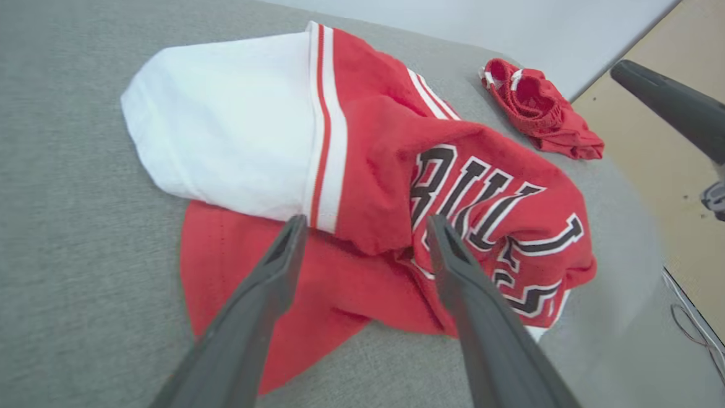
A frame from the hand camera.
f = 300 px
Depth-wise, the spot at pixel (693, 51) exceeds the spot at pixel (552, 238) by 83.1 cm.
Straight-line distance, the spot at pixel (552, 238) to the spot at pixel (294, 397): 13.6 cm.
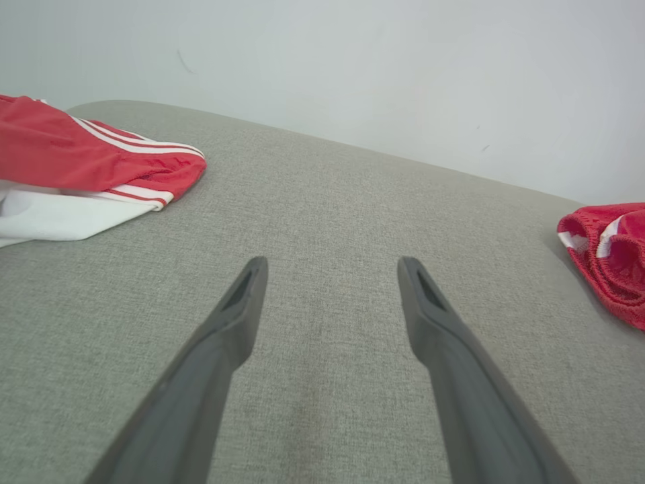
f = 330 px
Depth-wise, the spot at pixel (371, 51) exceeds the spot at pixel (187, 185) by 27.0 cm.
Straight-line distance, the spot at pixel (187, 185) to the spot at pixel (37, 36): 54.4 cm.
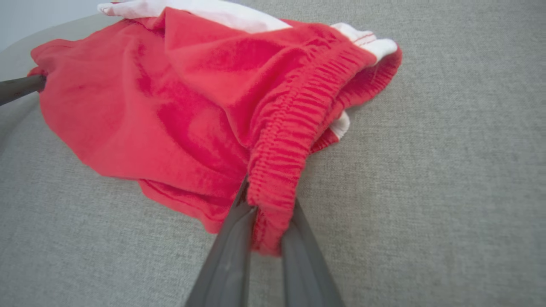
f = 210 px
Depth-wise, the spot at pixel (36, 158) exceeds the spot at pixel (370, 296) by 7.2 cm.
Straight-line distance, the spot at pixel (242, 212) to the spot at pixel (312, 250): 2.6 cm.
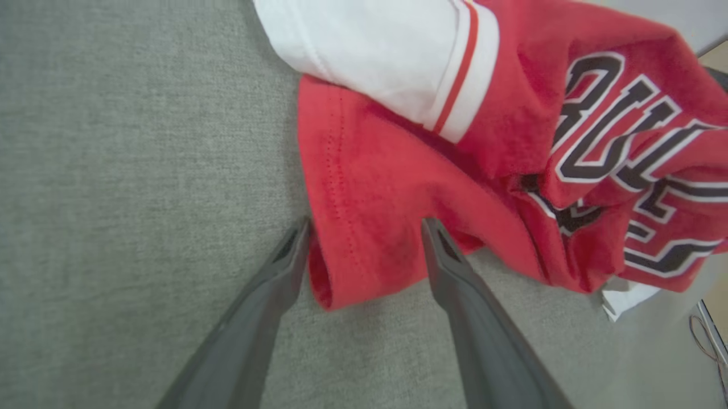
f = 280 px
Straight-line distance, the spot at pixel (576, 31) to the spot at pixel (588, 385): 17.9 cm.
